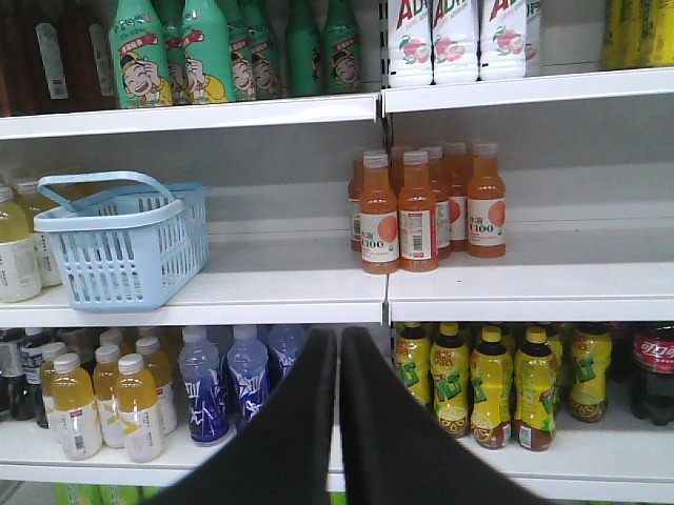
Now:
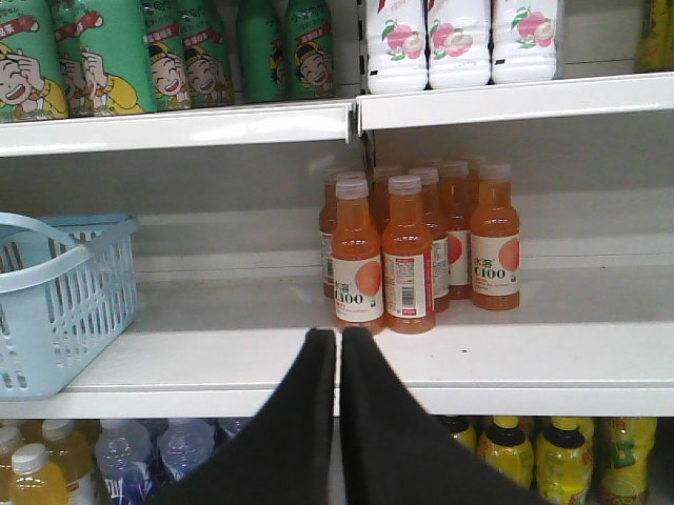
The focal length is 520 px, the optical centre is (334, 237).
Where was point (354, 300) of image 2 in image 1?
[376, 245]
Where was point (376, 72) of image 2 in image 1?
[394, 72]
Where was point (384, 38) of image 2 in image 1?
[401, 48]
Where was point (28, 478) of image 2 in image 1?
[130, 378]
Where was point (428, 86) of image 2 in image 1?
[433, 82]
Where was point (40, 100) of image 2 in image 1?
[157, 92]
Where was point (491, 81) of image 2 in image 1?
[479, 79]
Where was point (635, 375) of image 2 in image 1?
[583, 292]
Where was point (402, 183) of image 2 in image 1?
[413, 156]
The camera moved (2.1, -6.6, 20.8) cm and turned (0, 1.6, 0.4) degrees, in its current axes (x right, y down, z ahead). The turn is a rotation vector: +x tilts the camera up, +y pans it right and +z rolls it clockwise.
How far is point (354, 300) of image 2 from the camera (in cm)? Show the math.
Same point in image 1: (376, 245)
Lens distortion: small
Without the rotation = (376, 245) rotated by (0, -1.6, -0.4) degrees = (361, 245)
Disparity in y = 245 - 300 = -55 px
Pixels from centre = 245 - 237 = 8 px
Depth = (focal length × move down - pixels from centre × move ahead) / disparity = (520 × (-6.6) - 8 × 20.8) / (-55) = (-3432 - 166.4) / (-55) = -3598.4 / (-55) = 65.4 cm
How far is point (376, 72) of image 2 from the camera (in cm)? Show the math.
Same point in image 1: (394, 72)
Lens distortion: small
Without the rotation = (394, 72) rotated by (0, -1.6, -0.4) degrees = (378, 72)
Disparity in x = 378 - 376 = 2 px, too small to triangulate
Depth ≈ 54.2 cm
